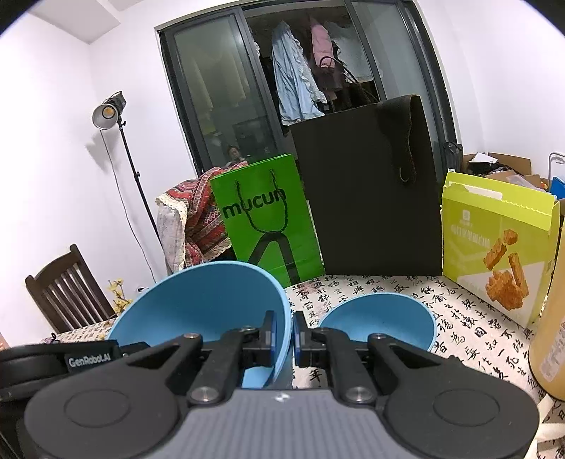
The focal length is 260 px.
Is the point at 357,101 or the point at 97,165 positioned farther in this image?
the point at 357,101

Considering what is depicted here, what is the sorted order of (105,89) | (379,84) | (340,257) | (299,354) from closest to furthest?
(299,354) < (340,257) < (105,89) < (379,84)

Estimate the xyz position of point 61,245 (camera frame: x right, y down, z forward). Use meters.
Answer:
(-1.104, -0.047, 0.959)

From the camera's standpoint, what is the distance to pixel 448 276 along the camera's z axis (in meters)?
0.430

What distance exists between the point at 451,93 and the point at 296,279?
2.530 m

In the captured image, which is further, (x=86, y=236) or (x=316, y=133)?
(x=86, y=236)

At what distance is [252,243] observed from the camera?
54.5 centimetres

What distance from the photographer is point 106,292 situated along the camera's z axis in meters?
1.255

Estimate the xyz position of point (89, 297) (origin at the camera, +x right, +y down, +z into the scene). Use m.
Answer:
(-0.971, 0.211, 1.044)

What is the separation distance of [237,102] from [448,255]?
1908 mm

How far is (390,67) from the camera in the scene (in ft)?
5.703

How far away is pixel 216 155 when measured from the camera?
6.173 ft

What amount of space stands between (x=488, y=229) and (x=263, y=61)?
9.127ft

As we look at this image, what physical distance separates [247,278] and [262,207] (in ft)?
1.151

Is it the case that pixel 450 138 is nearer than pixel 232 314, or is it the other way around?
pixel 232 314

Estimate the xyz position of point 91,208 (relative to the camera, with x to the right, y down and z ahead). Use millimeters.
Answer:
(-1185, -289, 1287)

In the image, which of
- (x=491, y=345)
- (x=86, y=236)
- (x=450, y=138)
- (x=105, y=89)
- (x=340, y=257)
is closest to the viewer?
(x=491, y=345)

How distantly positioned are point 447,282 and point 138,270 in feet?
6.064

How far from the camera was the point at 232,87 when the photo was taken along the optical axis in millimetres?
1711

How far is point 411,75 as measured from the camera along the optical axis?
5.853 ft

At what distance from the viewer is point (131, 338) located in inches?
6.82

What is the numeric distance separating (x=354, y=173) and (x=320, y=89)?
2.407 metres

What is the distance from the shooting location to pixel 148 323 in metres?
0.189
